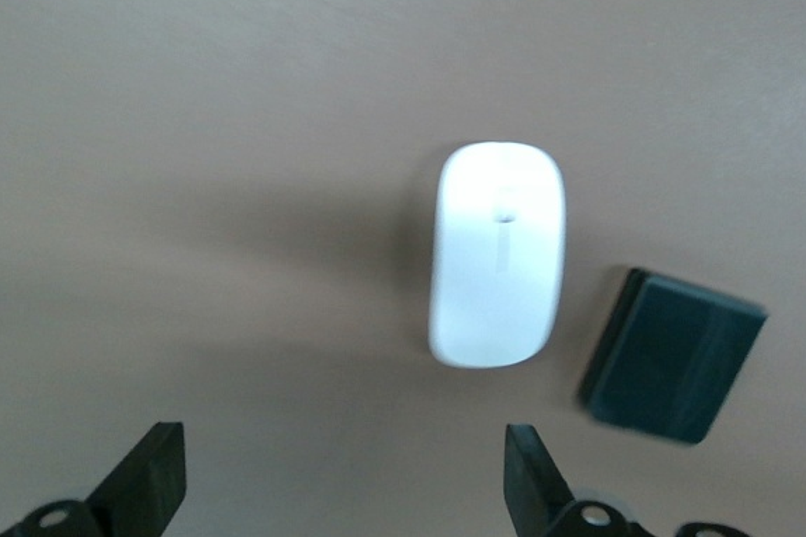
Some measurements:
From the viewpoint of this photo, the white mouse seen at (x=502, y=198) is 22.7 cm away.
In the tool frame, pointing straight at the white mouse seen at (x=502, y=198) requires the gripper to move up.
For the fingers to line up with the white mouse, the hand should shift 6.1 cm to the right.
